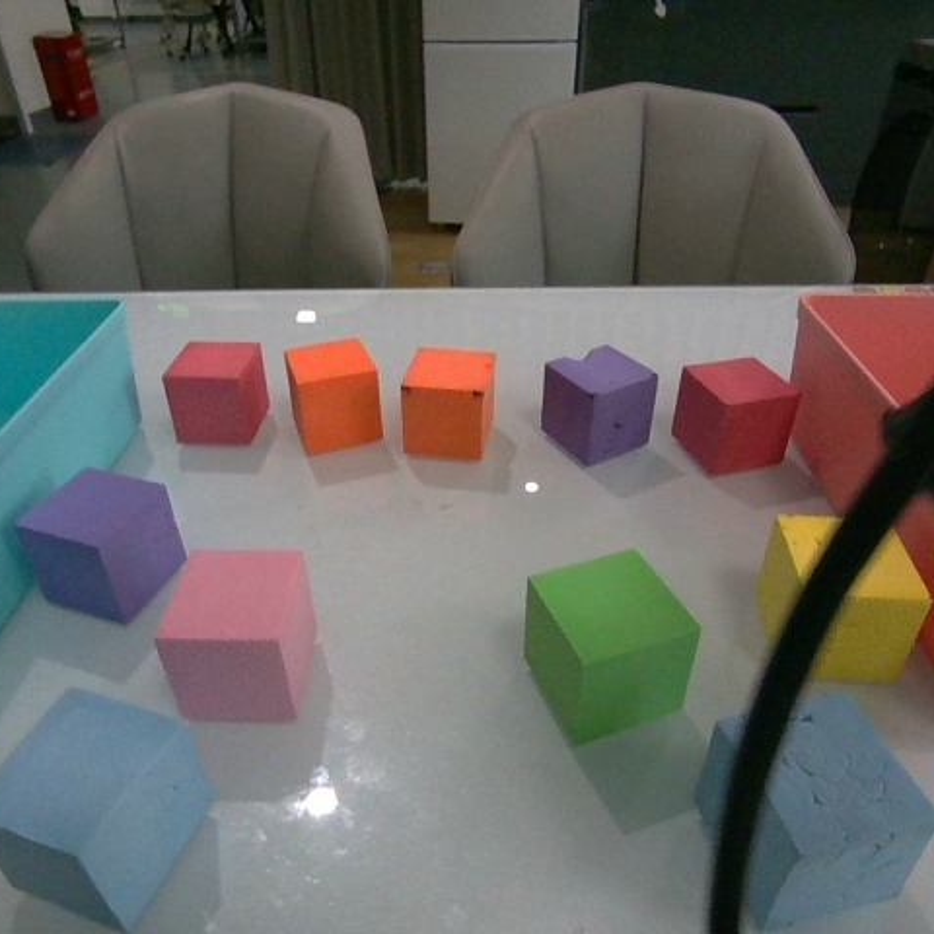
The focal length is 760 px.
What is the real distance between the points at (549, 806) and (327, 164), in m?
0.858
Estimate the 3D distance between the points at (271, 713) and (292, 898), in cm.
8.5
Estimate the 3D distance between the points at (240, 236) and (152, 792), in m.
0.869
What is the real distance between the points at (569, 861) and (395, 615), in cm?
16.9
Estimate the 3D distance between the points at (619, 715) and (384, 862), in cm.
13.1
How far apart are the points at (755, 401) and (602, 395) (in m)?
0.110
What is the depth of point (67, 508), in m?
0.431
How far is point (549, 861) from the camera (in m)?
0.329
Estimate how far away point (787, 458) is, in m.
0.560
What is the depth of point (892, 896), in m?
0.302
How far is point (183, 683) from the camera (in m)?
0.367
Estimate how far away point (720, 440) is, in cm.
52.4
